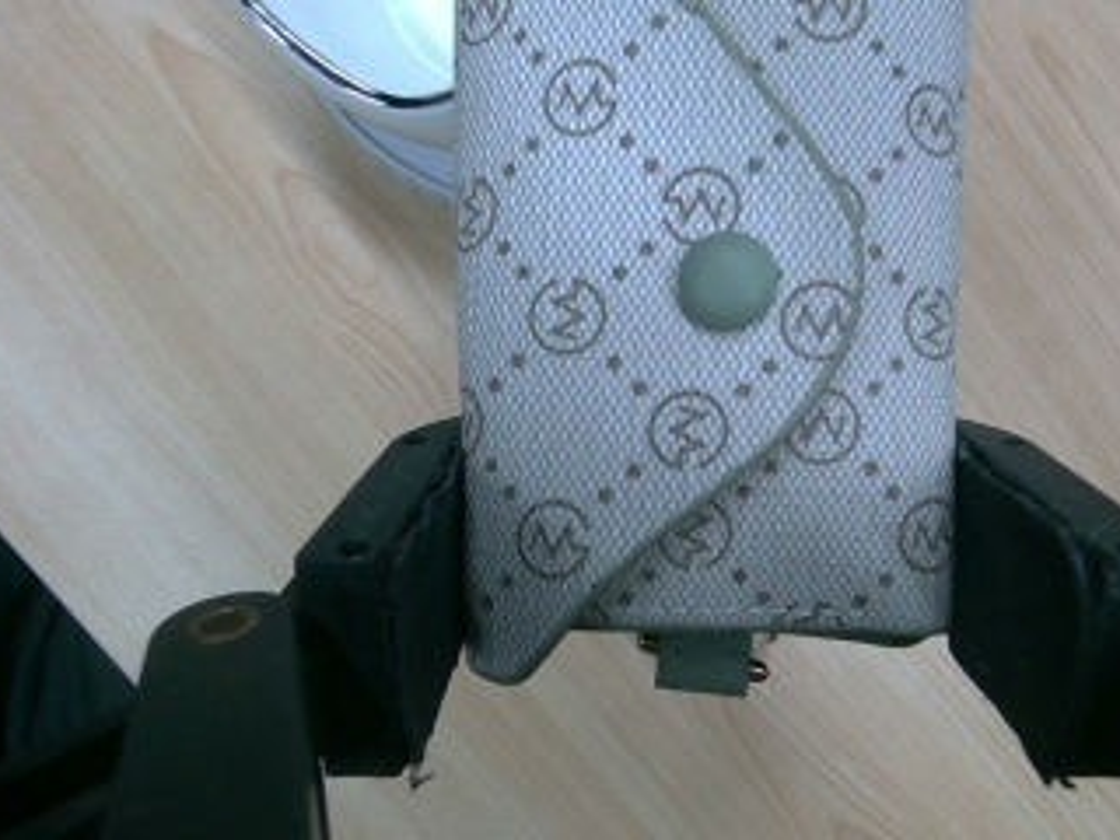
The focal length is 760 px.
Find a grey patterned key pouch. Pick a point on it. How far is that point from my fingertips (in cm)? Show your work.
Where the fingertips would meet: at (699, 463), depth ~ 11.2 cm
Grey patterned key pouch: at (708, 148), depth ~ 7.4 cm
Ahead = object depth - fingertip depth = 7.4 - 11.2 = -3.8 cm
Right of the fingertips ~ -0.2 cm
Down from the fingertips ~ -3.3 cm
Total distance = sqrt(ahead**2 + right**2 + down**2) = sqrt((-3.8)**2 + (-0.2)**2 + (-3.3)**2) = 5.0 cm
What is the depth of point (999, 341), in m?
0.257
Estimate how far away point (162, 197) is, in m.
0.232
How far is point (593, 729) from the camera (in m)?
0.240
